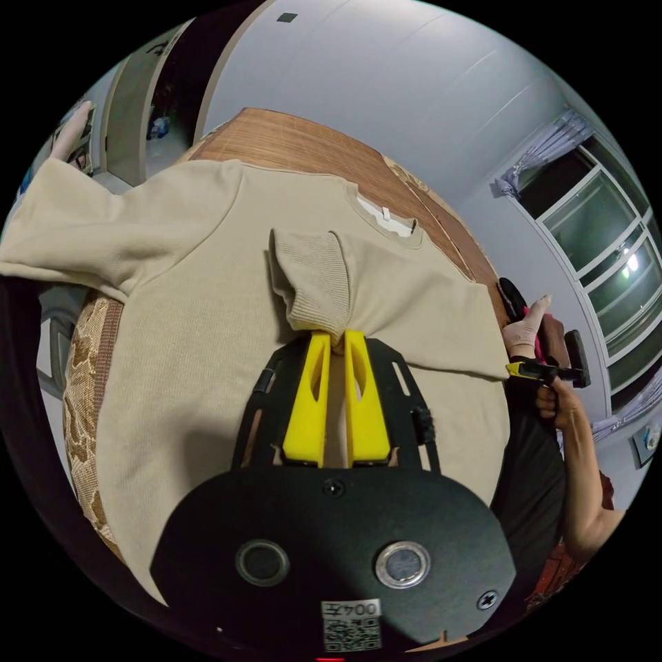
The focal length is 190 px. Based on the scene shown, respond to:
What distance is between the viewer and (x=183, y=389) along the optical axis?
0.11 m

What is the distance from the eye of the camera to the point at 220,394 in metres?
0.12

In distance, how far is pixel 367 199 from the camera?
36.9 cm

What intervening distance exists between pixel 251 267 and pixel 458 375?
31.9 centimetres

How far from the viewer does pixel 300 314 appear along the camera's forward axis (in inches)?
5.08

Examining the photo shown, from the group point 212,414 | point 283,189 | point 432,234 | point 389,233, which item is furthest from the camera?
point 432,234

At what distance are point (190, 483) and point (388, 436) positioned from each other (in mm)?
129

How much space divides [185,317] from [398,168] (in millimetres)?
1323

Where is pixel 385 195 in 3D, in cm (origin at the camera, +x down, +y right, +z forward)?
(-42.3, 15.3, 47.4)

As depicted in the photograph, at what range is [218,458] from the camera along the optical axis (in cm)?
10.2

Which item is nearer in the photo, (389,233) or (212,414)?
(212,414)

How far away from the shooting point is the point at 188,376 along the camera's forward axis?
0.362 feet

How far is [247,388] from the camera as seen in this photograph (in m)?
0.13

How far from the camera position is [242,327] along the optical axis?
0.14m

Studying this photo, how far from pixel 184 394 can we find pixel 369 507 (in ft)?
0.42

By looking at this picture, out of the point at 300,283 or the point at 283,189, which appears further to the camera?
the point at 283,189

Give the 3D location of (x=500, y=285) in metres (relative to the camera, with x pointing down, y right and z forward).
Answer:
(-0.293, 0.921, 0.811)

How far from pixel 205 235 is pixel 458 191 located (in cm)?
275.2

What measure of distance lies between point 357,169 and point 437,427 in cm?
73.3

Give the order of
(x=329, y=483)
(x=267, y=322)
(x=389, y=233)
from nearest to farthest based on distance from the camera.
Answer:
(x=329, y=483), (x=267, y=322), (x=389, y=233)

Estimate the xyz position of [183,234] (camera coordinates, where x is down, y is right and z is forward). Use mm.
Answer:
(-96, -139, 133)

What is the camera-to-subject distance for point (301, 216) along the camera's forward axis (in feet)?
0.76
